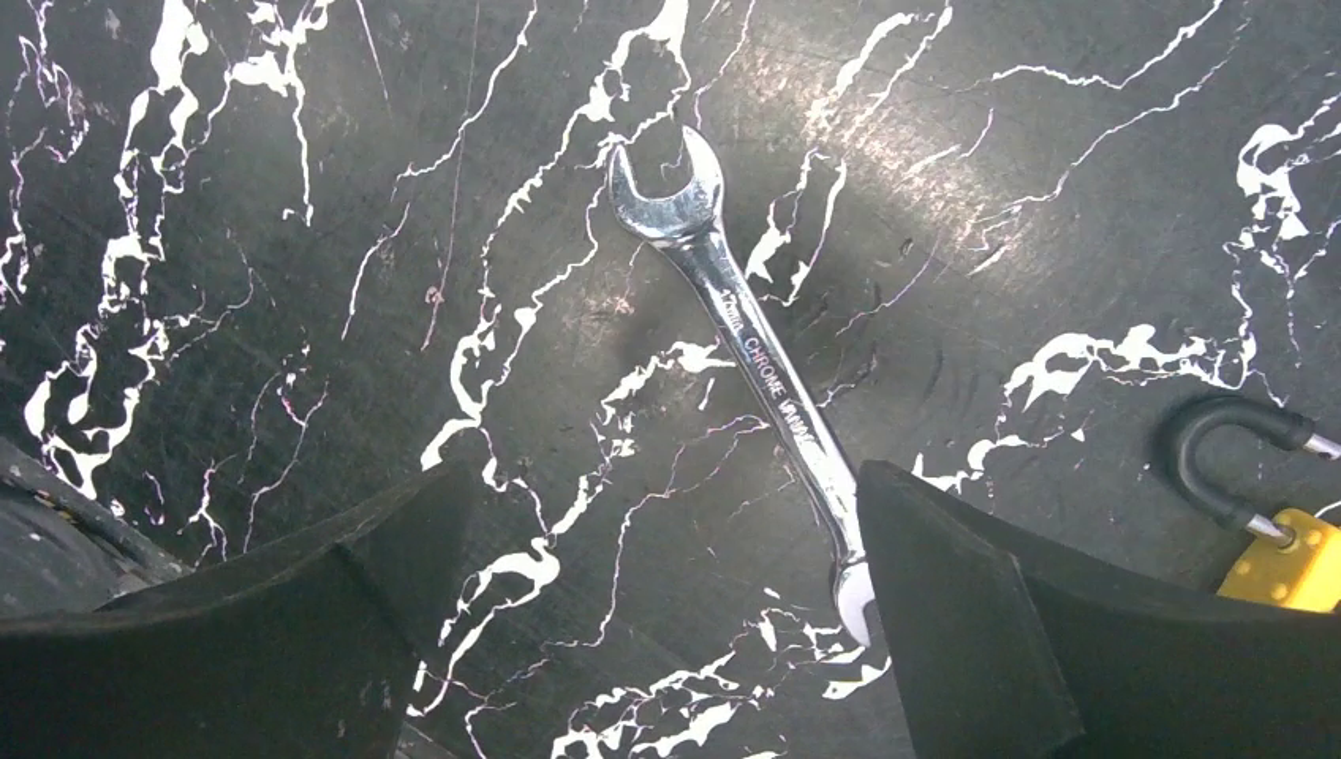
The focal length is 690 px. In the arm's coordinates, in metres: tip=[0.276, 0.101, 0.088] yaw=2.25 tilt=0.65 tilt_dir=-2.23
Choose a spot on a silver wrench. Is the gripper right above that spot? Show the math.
Silver wrench: pixel (756, 361)
Going straight down, the gripper lands at: (683, 385)
Offset right in the image: about 0.023 m
Offset up in the image: about 0.009 m
Image right, in the arm's axes = (cos(yaw), sin(yaw)) = (cos(2.25), sin(2.25)) = (-0.628, 0.778)
Image up, in the arm's axes = (-sin(yaw), cos(yaw)) = (-0.778, -0.628)
Move = offset right * image right + offset up * image up = 0.023 * (-0.628, 0.778) + 0.009 * (-0.778, -0.628) = (-0.021, 0.012) m
Goal = tip + move = (0.276, 0.101) + (-0.021, 0.012) = (0.255, 0.113) m
Distance to move = sqrt((-0.021)^2 + 0.012^2) = 0.024 m
Lined up (within 0.02 m)? 0.024 >= 0.02, so no
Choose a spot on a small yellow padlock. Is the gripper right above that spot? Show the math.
Small yellow padlock: pixel (1284, 557)
Going straight down, the gripper lands at: (683, 385)
Offset right in the image: about 0.172 m
Offset up in the image: about -0.040 m
Image right, in the arm's axes = (cos(yaw), sin(yaw)) = (cos(2.25), sin(2.25)) = (-0.628, 0.778)
Image up, in the arm's axes = (-sin(yaw), cos(yaw)) = (-0.778, -0.628)
Move = offset right * image right + offset up * image up = 0.172 * (-0.628, 0.778) + (-0.040) * (-0.778, -0.628) = (-0.077, 0.159) m
Goal = tip + move = (0.276, 0.101) + (-0.077, 0.159) = (0.199, 0.260) m
Distance to move = sqrt((-0.077)^2 + 0.159^2) = 0.177 m
Lined up (within 0.02 m)? 0.177 >= 0.02, so no
